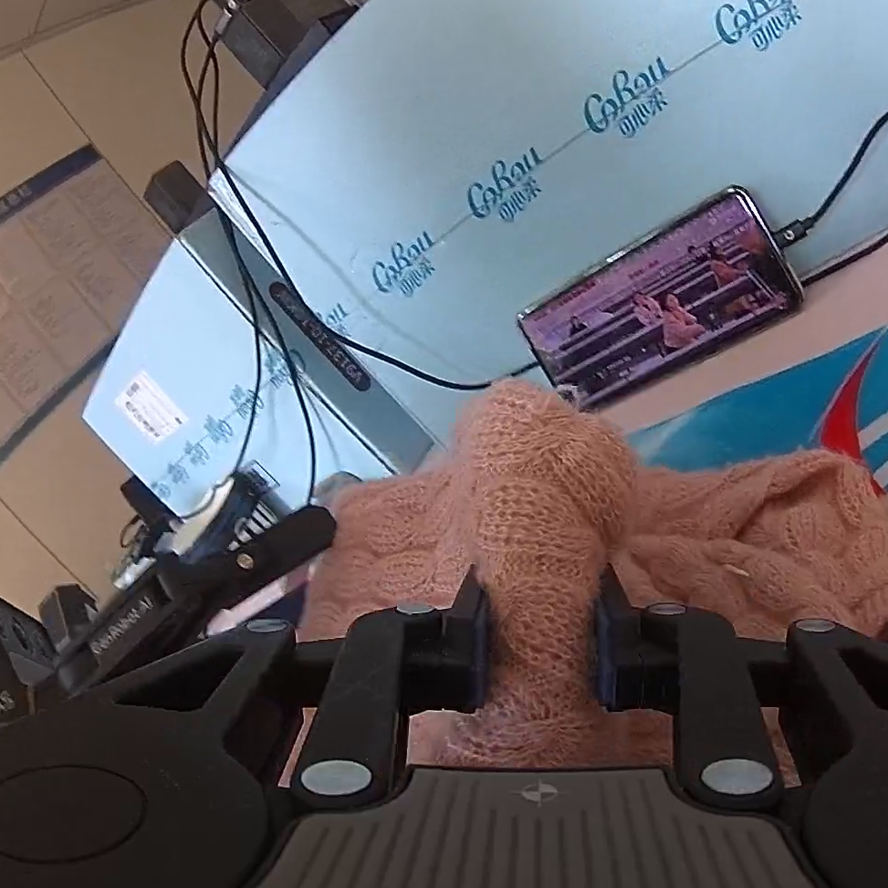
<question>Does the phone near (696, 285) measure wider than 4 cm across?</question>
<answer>yep</answer>
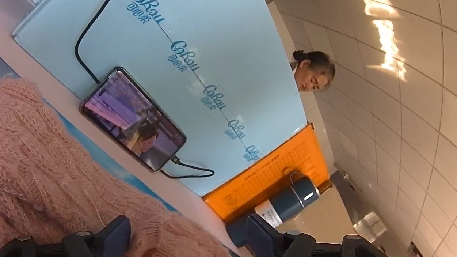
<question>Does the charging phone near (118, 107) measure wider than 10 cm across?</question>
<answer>nope</answer>
